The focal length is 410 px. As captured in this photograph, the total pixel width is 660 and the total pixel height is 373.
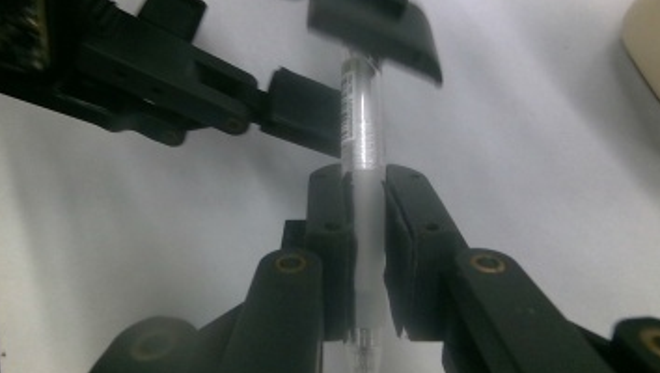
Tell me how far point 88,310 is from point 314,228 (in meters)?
0.140

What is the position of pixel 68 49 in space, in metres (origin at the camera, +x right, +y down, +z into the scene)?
(-0.071, -0.037, 0.107)

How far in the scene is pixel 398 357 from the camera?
5.92 inches

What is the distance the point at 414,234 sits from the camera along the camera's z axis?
73 mm

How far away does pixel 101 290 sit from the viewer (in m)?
0.170

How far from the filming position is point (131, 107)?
4.89 inches

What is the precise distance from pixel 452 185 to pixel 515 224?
0.028 metres

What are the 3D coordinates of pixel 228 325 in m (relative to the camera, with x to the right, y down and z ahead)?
(-0.016, 0.022, 0.065)

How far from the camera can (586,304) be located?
149 millimetres

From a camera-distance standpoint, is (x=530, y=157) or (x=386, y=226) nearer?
(x=386, y=226)

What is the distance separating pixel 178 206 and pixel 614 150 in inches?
7.22

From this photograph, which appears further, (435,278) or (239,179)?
(239,179)

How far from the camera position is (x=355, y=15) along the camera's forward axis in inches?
3.11

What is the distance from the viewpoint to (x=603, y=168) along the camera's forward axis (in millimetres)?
162

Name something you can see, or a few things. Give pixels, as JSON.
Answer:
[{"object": "clear pen", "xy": [362, 140]}]

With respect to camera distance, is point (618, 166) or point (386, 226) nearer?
point (386, 226)

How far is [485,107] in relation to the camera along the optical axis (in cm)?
17.4

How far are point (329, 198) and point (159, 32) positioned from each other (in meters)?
0.078
